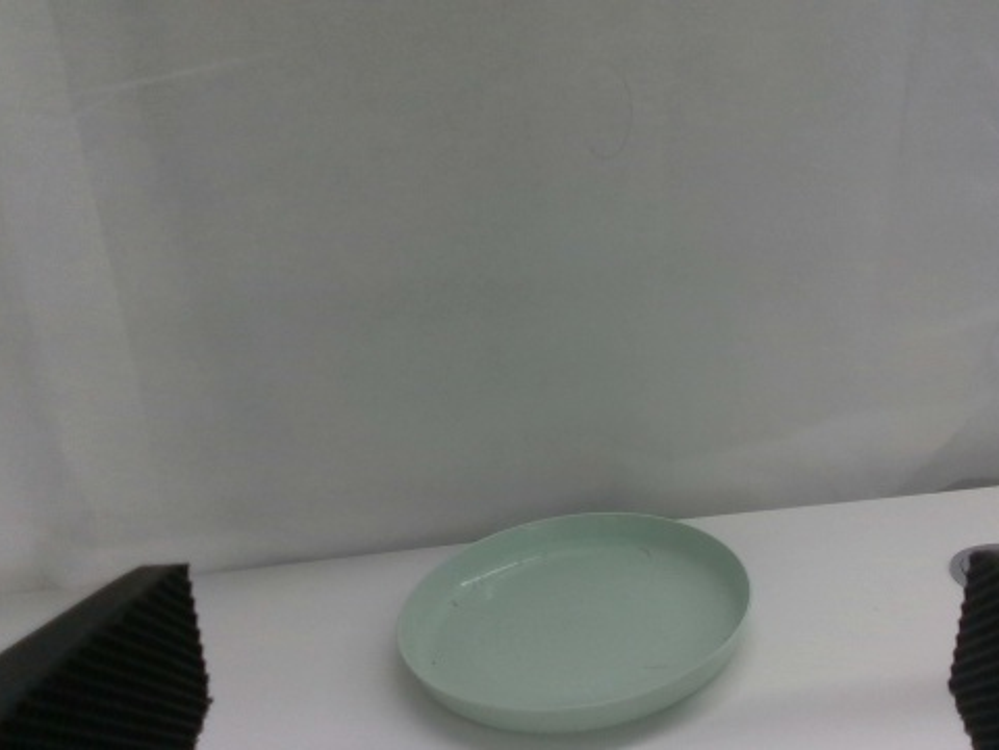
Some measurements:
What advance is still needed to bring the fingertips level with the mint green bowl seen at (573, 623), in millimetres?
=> 329
